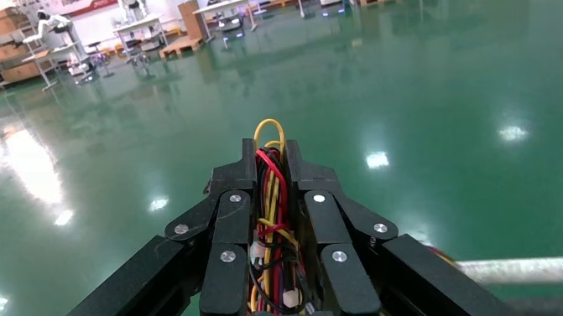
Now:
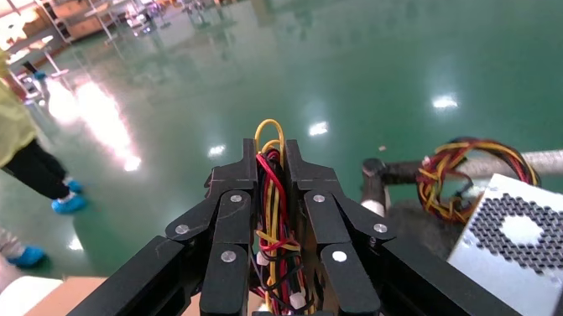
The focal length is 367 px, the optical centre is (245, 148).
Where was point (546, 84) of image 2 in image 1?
[461, 148]
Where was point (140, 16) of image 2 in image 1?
[83, 65]
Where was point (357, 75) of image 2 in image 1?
[297, 134]
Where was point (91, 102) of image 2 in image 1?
[22, 152]
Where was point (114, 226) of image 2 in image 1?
[38, 295]
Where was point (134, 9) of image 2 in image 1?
[77, 58]
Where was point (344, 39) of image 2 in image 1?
[285, 98]
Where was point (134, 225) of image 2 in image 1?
[62, 292]
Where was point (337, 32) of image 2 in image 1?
[278, 91]
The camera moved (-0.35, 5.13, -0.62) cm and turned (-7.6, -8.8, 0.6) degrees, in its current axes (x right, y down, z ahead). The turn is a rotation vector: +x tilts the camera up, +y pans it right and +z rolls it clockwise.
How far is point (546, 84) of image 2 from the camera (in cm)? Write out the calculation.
In image 1: (461, 148)
Lens distortion: small
Without the rotation = (461, 148) rotated by (7.6, 8.8, -0.6) degrees = (548, 93)
Disparity in y = 93 − 84 = 9 px, too small to triangulate
Depth by eye ≈ 182.8 cm
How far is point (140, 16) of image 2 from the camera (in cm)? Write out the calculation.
In image 1: (83, 65)
Lens distortion: small
Without the rotation = (83, 65) rotated by (7.6, 8.8, -0.6) degrees = (141, 19)
Disparity in y = 19 − 16 = 3 px, too small to triangulate
Depth by eye ≈ 704.3 cm
